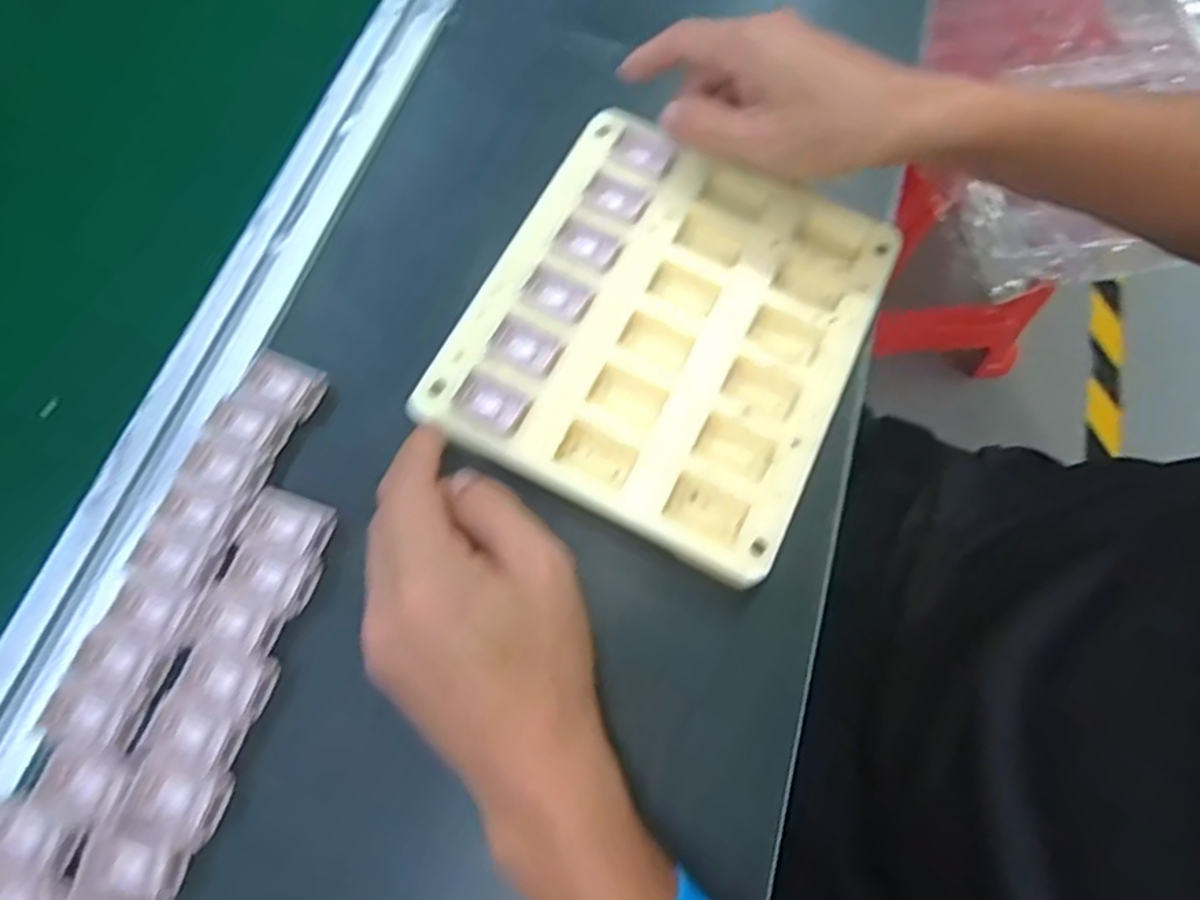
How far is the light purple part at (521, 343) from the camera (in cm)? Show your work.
Opposite edges: (494, 332), (555, 364)
Real size ≈ 3.3 cm
Apparent size = √((555 − 494)² + (364 − 332)²) = 69 px
Focal length ≈ 760 px
Distance from the camera = focal length × real size ÷ apparent size = 760 × 3.3 ÷ 69 = 36.3 cm
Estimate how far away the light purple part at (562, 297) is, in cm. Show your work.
Opposite edges: (526, 281), (587, 310)
Real size ≈ 3.3 cm
Apparent size = √((587 − 526)² + (310 − 281)²) = 68 px
Distance from the camera = focal length × real size ÷ apparent size = 760 × 3.3 ÷ 68 = 36.9 cm
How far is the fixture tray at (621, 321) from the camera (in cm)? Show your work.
Opposite edges: (503, 250), (833, 421)
Real size ≈ 18.4 cm
Apparent size = √((833 − 503)² + (421 − 250)²) = 372 px
Distance from the camera = focal length × real size ÷ apparent size = 760 × 18.4 ÷ 372 = 37.6 cm
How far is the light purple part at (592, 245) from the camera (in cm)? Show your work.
Opposite edges: (559, 230), (617, 258)
Real size ≈ 3.3 cm
Apparent size = √((617 − 559)² + (258 − 230)²) = 64 px
Distance from the camera = focal length × real size ÷ apparent size = 760 × 3.3 ÷ 64 = 39.2 cm
